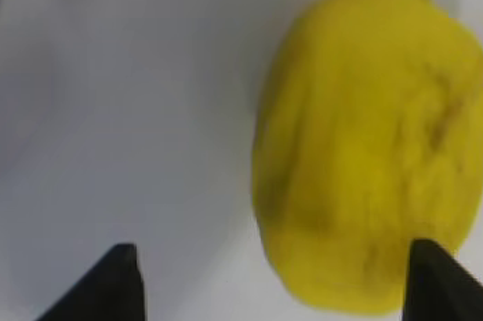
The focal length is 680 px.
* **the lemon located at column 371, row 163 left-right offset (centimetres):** 1.9 to the right
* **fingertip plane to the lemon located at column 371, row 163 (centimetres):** 0.8
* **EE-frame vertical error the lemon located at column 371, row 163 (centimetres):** 2.1 up
